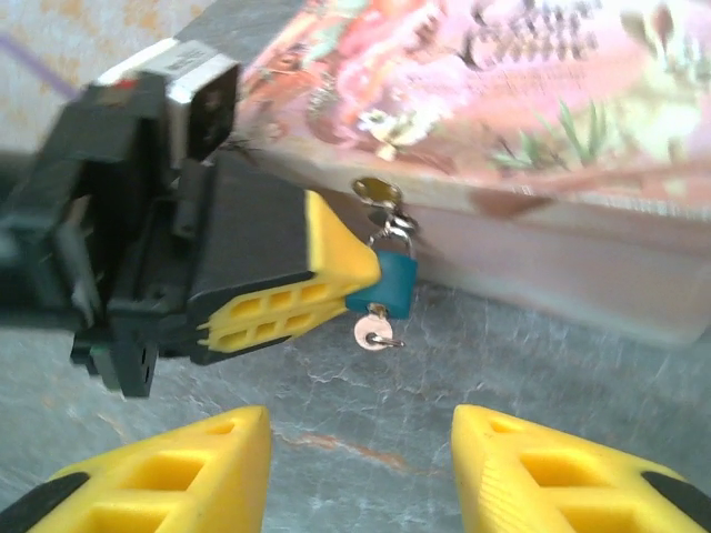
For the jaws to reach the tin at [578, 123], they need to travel 7.3 centimeters right, 5.1 centimeters up and 8.1 centimeters forward.
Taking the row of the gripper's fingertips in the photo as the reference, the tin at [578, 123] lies above it.
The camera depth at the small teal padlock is 16.4 centimeters.
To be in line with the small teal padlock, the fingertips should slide 1.1 centimeters right.
